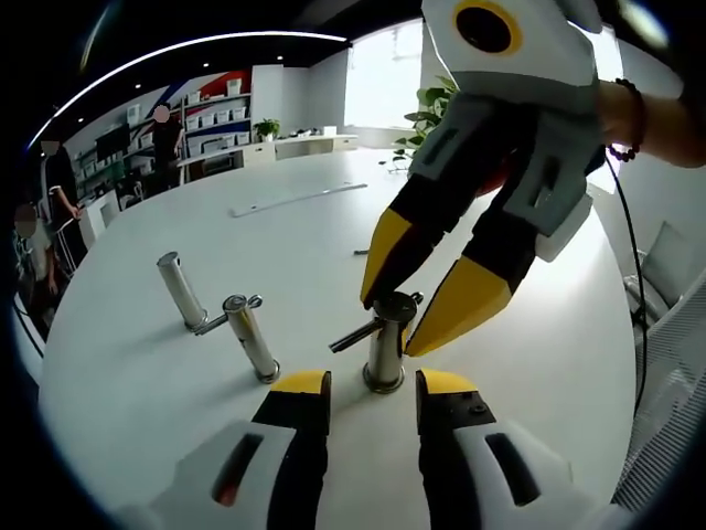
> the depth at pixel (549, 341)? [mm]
154
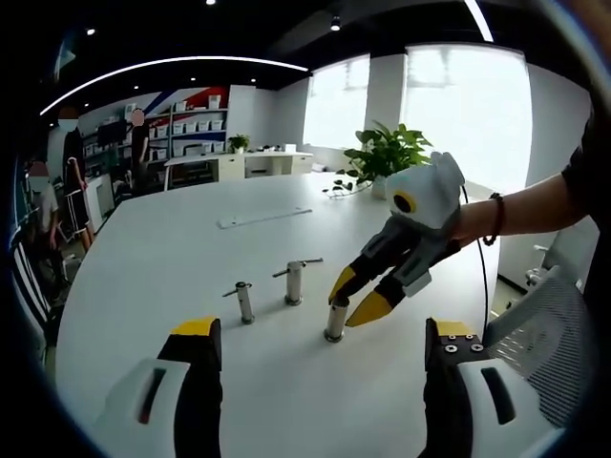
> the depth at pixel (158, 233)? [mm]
423
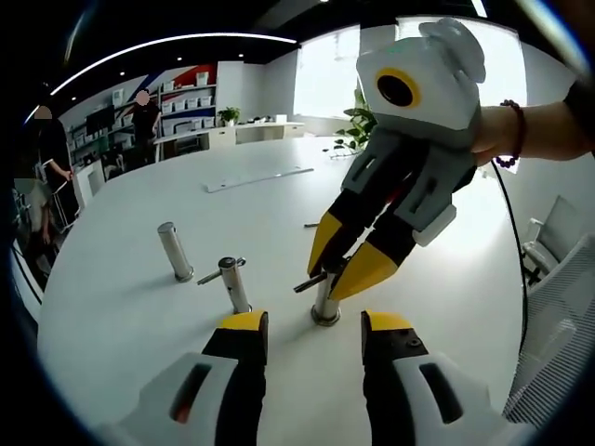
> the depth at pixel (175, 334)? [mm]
125
